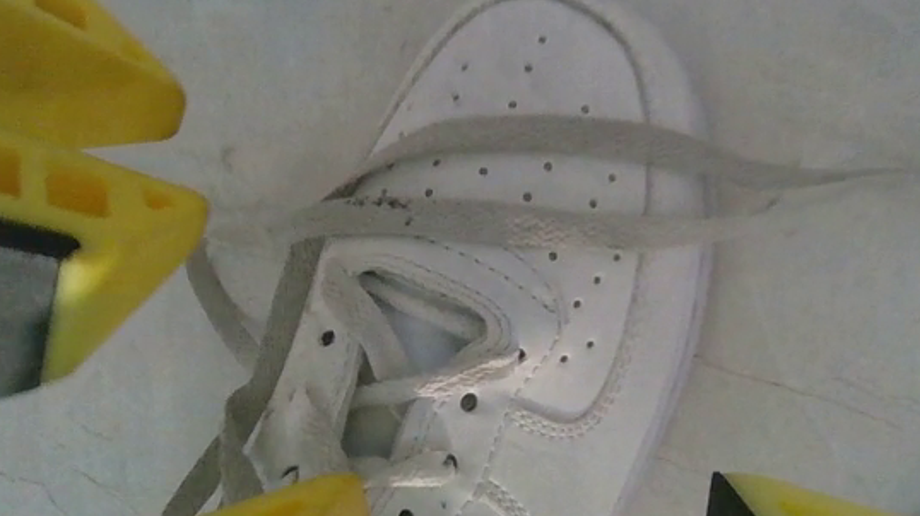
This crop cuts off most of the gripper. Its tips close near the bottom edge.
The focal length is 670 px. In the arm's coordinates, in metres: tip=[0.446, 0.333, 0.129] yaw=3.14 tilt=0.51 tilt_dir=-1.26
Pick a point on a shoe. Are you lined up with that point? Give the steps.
Shoe: at (553, 287)
Spot straight below the gripper: (582, 417)
Gap right in the image ≈ -0.004 m
Gap up in the image ≈ 0.030 m
Image right, in the arm's axes = (cos(yaw), sin(yaw)) = (cos(3.14), sin(3.14)) = (-1.000, 0.002)
Image up, in the arm's axes = (-sin(yaw), cos(yaw)) = (-0.002, -1.000)
Move = gap right × image right + gap up × image up = -0.004 × (-1.000, 0.002) + 0.030 × (-0.002, -1.000) = (0.004, -0.030) m
Goal = tip + move = (0.446, 0.333) + (0.004, -0.030) = (0.450, 0.303) m
Length of the move = √(0.004² + (-0.030)²) = 0.030 m
Lined up (within 0.02 m)? 0.030 ≥ 0.02, so no
